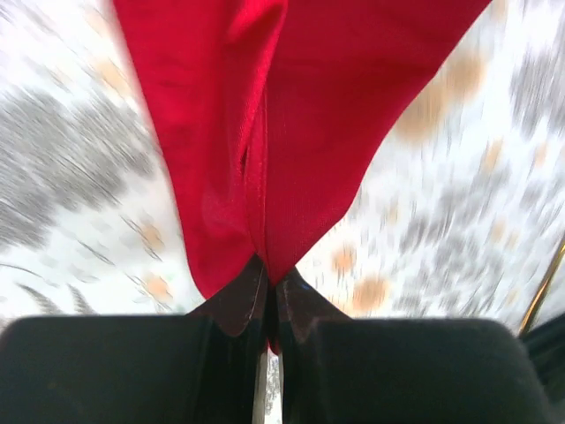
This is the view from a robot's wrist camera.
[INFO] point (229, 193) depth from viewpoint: 7.1 inches
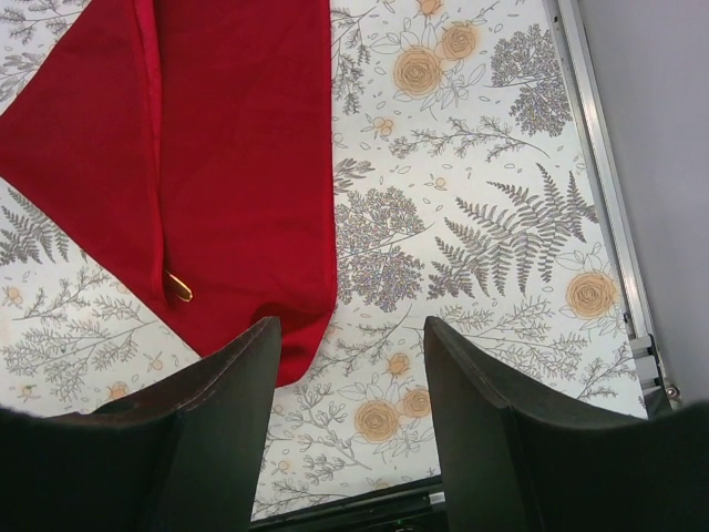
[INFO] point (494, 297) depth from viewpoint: 14.7 inches
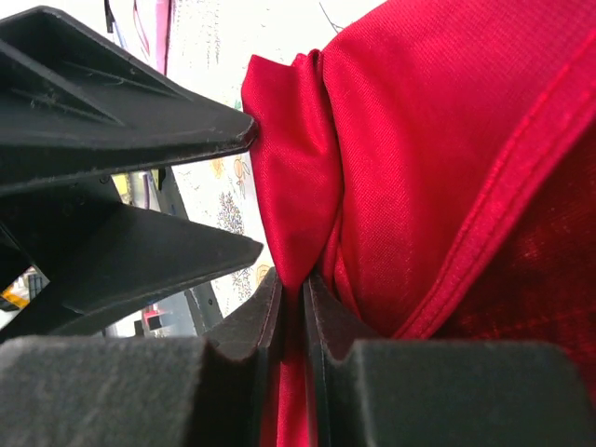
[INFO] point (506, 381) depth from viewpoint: 1.3 inches
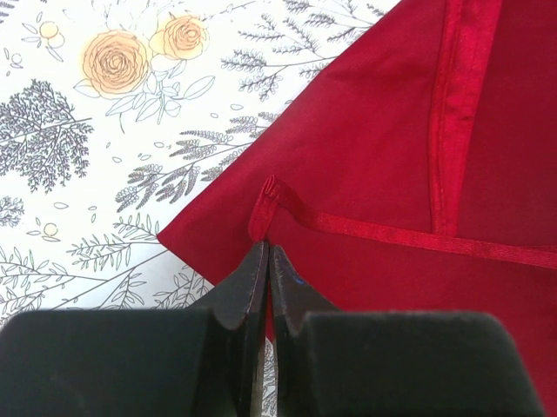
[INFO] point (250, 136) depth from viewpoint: 7.4 inches
